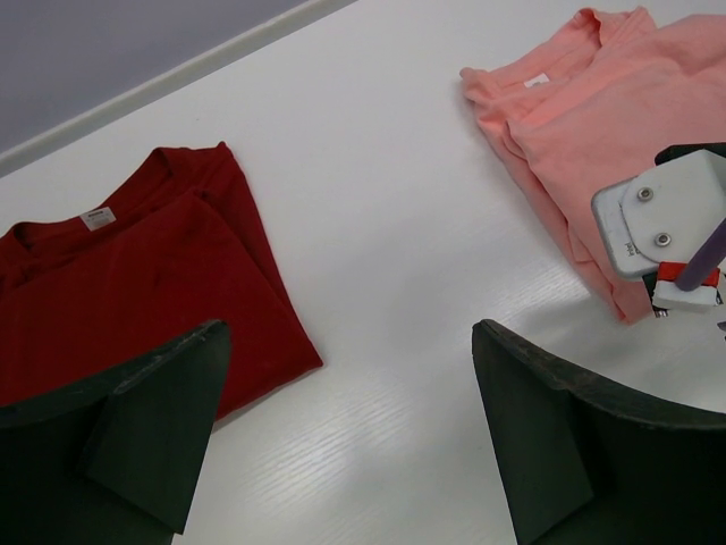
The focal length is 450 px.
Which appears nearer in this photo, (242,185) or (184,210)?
(184,210)

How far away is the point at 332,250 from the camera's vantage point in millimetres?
396

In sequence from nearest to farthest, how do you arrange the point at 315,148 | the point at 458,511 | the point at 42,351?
the point at 458,511
the point at 42,351
the point at 315,148

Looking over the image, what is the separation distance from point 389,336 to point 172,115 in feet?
1.084

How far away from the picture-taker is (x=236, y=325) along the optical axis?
352 mm

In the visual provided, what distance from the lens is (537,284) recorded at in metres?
0.369

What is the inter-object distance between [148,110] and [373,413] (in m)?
0.394

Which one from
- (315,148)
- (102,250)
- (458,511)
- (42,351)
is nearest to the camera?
(458,511)

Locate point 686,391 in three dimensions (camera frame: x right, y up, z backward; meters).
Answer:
(0.242, -0.084, -0.331)

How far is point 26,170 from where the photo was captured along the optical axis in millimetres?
458

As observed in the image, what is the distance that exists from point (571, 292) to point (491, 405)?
10.65 inches

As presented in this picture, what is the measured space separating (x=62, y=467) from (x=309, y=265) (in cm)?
32.5

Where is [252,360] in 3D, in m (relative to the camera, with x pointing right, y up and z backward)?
(-0.087, -0.062, -0.340)

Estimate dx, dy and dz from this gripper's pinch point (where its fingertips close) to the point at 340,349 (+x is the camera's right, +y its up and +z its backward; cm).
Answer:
(-1.5, -4.1, -21.4)

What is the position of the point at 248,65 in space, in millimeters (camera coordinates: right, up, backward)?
(-128, 233, -482)

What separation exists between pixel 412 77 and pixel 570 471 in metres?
0.447

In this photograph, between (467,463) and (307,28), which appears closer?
(467,463)

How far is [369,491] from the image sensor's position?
325 millimetres

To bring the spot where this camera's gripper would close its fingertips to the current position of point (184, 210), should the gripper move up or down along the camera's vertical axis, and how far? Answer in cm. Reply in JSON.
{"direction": "up", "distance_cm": 7.3}

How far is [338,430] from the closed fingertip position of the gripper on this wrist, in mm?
217

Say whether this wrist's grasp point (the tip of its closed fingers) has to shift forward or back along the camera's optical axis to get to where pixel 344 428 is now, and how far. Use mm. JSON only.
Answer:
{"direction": "forward", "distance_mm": 192}

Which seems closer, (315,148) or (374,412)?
(374,412)

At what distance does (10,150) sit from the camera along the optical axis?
0.488 m

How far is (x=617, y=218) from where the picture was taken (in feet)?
0.592

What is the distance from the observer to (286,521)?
0.322 metres

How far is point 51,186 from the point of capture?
0.448 meters

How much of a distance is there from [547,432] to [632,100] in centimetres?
40.4
